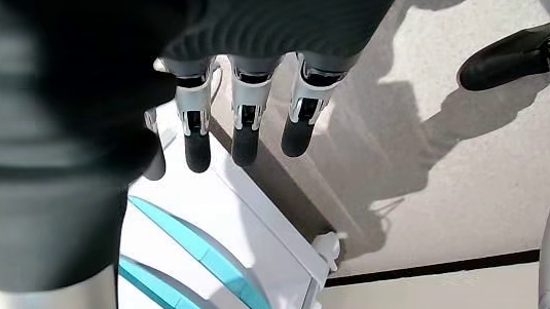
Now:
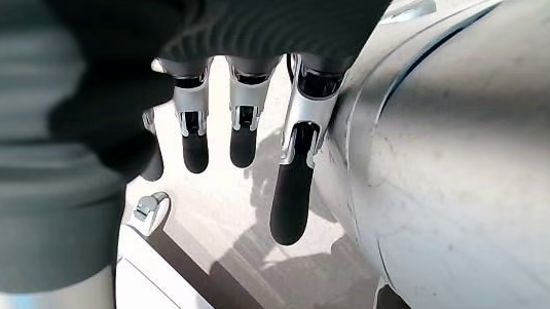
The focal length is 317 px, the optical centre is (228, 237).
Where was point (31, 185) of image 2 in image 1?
on the gripper
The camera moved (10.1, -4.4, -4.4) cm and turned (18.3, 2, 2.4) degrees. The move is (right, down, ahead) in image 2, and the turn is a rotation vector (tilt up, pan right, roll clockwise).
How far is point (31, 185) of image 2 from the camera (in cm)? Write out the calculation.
Same point in image 1: it moves with the camera, so can't triangulate
Depth ≈ 4.4 cm
